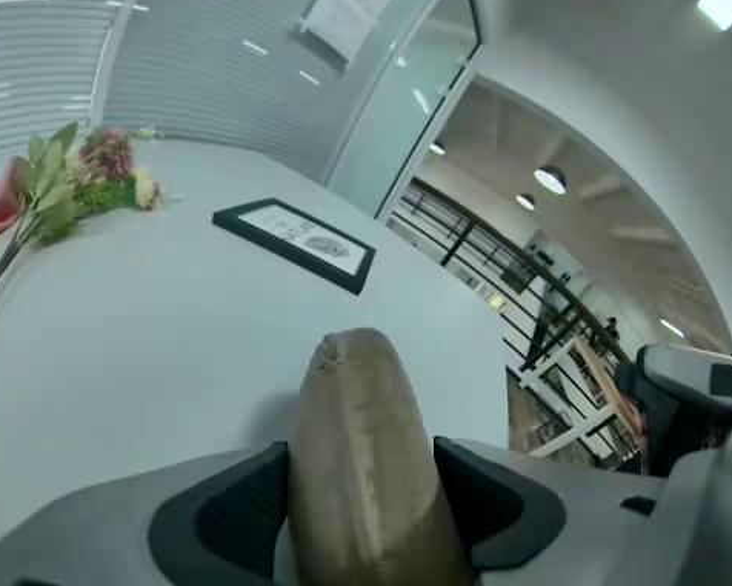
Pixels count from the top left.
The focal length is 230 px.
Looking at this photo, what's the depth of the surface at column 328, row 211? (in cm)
The depth of the surface at column 328, row 211 is 49.1 cm.

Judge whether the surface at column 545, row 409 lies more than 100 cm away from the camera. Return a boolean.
True

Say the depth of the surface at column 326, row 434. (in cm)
The estimated depth of the surface at column 326, row 434 from the camera is 8.0 cm.

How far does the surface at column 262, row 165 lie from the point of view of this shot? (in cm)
The surface at column 262, row 165 sits 61.4 cm from the camera.

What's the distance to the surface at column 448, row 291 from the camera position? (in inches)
From the lens, the surface at column 448, row 291 is about 18.1 in away.

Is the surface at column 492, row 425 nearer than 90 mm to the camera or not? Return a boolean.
False

